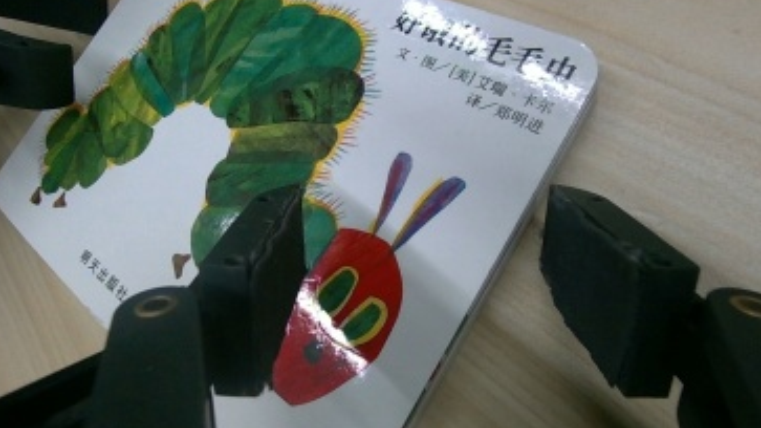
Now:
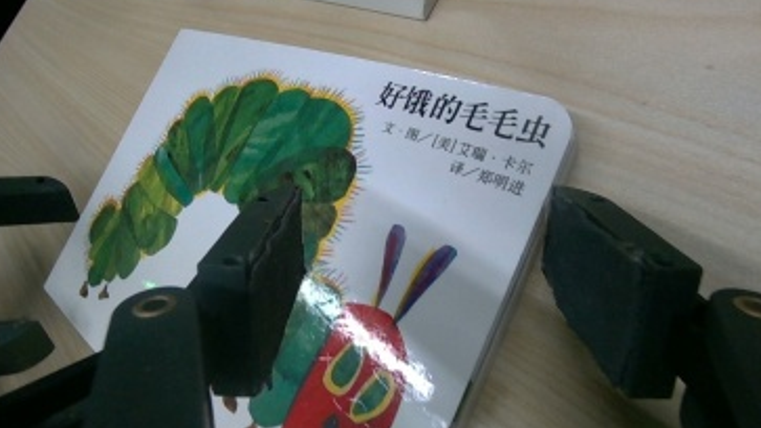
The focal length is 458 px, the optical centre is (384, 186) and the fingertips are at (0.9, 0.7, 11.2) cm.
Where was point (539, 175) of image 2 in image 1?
[560, 115]
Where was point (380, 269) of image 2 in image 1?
[381, 196]
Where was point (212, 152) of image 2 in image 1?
[200, 61]
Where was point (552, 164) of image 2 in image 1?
[573, 107]
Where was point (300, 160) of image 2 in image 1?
[301, 78]
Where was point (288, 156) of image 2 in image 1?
[287, 73]
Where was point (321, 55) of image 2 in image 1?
out of view
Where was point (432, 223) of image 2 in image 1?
[442, 153]
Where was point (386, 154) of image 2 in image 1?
[398, 79]
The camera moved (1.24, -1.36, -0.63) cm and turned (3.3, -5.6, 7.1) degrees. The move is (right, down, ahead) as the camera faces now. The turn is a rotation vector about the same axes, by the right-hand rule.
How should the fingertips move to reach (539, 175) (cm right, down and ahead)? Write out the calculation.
Match in image 1: (560, 115)
Lens distortion: small
Corrected for the turn = (560, 115) rotated by (-3.3, 5.6, -7.1) degrees = (603, 115)
Parallax in x = 603 - 539 = 64 px
Pixels from centre = 603 - 384 = 219 px
Depth = (focal length · move right - pixels from centre · move ahead) / parallax = (458 · 1.24 - 219 · (-0.63)) / 64 = (567.92 - (-137.97)) / 64 = 705.89 / 64 = 11.0 cm
Right of the camera = (x - centre x) · depth / focal length = (539 - 384) · 11.0 / 458 = 3.7 cm
Down from the camera = (y - centre y) · depth / focal length = (175 - 186) · 11.0 / 458 = -0.3 cm
From the fingertips = (right, down, depth) - fingertips = (3.7, -0.3, 11.0) - (0.9, 0.7, 11.2) = (2.8, -1.0, -0.2) cm
If I closed now, would that point be between the fingertips? maybe
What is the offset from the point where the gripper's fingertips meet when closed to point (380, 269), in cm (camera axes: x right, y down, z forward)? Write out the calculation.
Match in image 1: (381, 196)
Lens distortion: small
Corrected for the turn = (381, 196) rotated by (-3.3, 5.6, -7.1) degrees = (429, 220)
Parallax in x = 429 - 380 = 49 px
Pixels from centre = 429 - 384 = 45 px
Depth = (focal length · move right - pixels from centre · move ahead) / parallax = (458 · 1.24 - 45 · (-0.63)) / 49 = (567.92 - (-28.35)) / 49 = 596.27 / 49 = 12.2 cm
Right of the camera = (x - centre x) · depth / focal length = (380 - 384) · 12.2 / 458 = -0.1 cm
Down from the camera = (y - centre y) · depth / focal length = (269 - 186) · 12.2 / 458 = 2.2 cm
From the fingertips = (right, down, depth) - fingertips = (-0.1, 2.2, 12.2) - (0.9, 0.7, 11.2) = (-1.0, 1.5, 1.0) cm
If I closed now, would that point be between the fingertips? maybe
